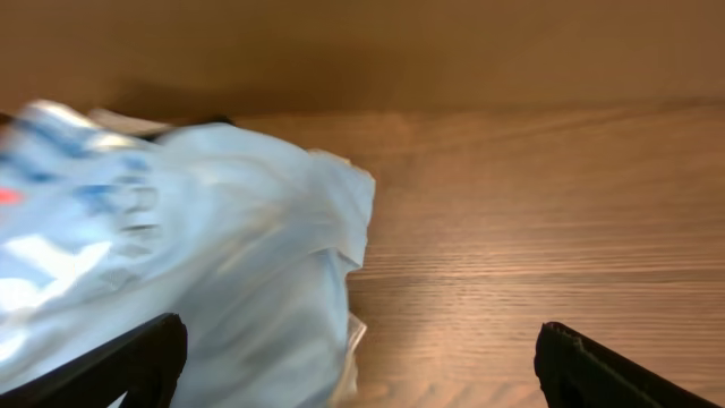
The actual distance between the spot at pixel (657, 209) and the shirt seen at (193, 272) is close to 39 cm.
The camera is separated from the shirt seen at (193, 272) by 17 cm.
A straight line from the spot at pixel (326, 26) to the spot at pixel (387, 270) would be 21 cm long.
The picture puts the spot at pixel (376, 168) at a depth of 36 cm.
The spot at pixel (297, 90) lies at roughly 32 cm from the camera.
